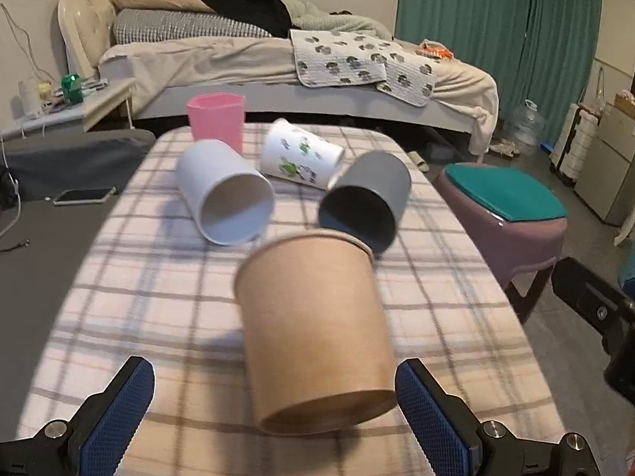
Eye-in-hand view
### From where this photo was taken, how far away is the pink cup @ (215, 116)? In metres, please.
About 0.323 m from the camera.

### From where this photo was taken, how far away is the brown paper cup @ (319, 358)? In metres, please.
About 0.133 m from the camera.

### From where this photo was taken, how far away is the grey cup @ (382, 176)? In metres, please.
About 0.266 m from the camera.

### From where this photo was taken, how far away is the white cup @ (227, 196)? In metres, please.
About 0.308 m from the camera.

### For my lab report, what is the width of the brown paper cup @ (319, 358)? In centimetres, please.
I'd put it at 7.0 cm.

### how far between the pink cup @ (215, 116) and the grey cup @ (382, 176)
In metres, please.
I get 0.186 m.

